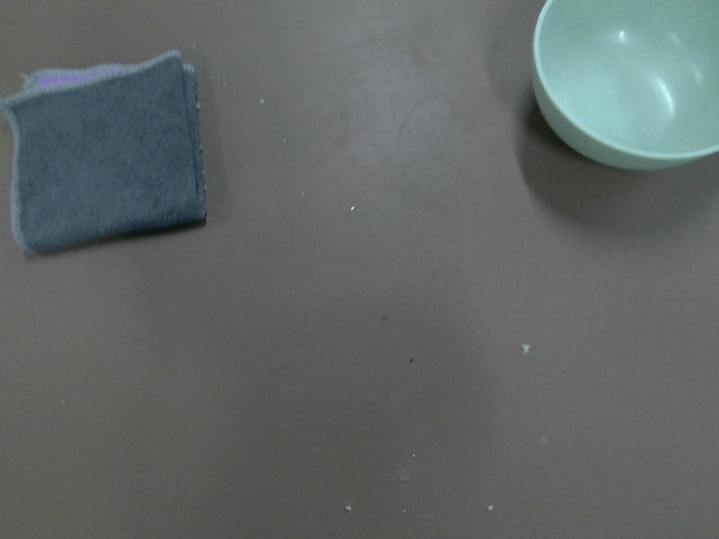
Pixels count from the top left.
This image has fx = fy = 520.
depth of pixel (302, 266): 0.331 meters
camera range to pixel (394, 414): 0.307 meters
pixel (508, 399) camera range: 0.306 meters
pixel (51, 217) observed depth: 0.335 meters
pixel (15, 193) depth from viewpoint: 0.338 meters
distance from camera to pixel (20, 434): 0.317 meters
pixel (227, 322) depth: 0.325 meters
